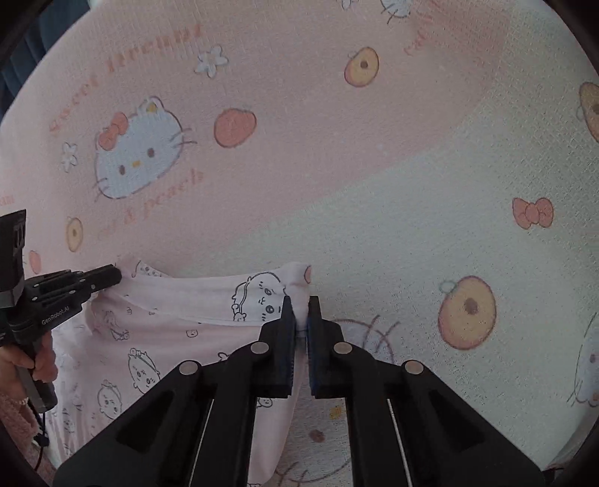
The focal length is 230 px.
distance from camera to the surface at (164,109) in cm?
Answer:
28.6 cm.
I want to know how far the surface at (297,434) is from the surface at (121,223). I need it in cm.
Answer:
41.4 cm.
The surface at (121,223) — depth in cm?
Answer:
32.3 cm.
Between the surface at (169,179) and the surface at (141,89), what's the distance in cm?
Answer:
17.8 cm.
How far is the surface at (127,123) located from the surface at (164,109) in cm?
Answer:
7.4 cm.
